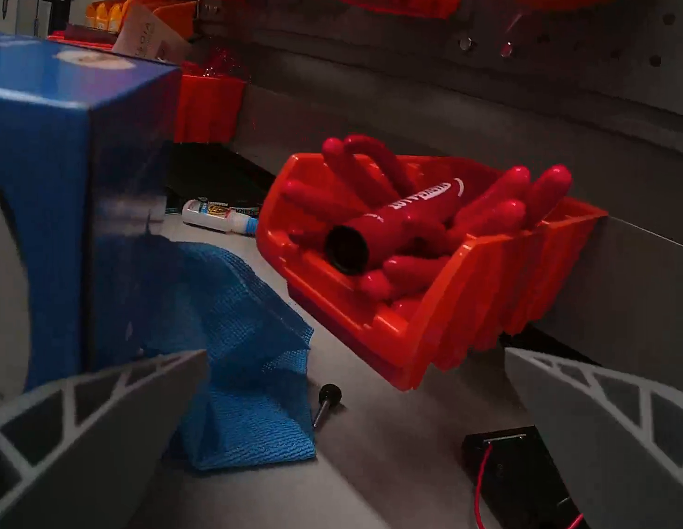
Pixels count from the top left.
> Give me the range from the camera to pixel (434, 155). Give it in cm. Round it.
32cm
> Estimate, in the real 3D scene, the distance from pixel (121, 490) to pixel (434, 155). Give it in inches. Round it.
12in
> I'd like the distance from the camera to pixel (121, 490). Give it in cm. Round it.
8cm
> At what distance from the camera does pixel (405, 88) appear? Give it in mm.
376mm
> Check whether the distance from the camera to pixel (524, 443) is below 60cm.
yes
